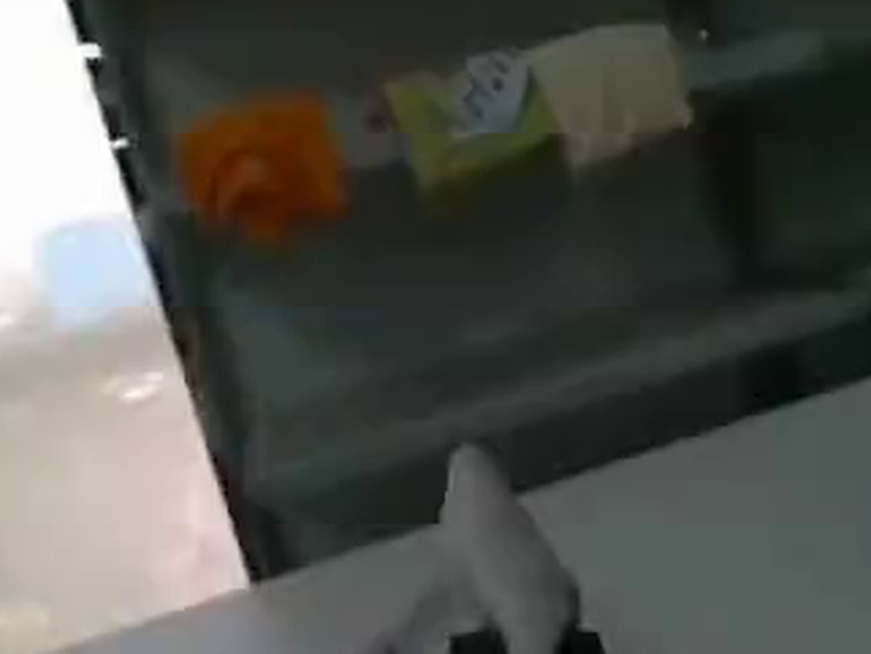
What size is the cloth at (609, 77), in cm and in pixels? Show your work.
True size ≈ 14.9 cm
Edges: (593, 32), (635, 144)
Apparent size = √((635 - 593)² + (144 - 32)²) = 120 px
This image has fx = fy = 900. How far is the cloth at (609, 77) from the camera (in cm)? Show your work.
Depth = focal length · true size / apparent size = 900 · 14.9 / 120 = 111.8 cm
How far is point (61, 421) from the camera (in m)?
1.589
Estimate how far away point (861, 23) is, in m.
1.161
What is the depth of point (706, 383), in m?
1.611
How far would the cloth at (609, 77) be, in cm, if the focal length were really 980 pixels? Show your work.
Depth = focal length · true size / apparent size = 980 · 14.9 / 120 = 121.7 cm
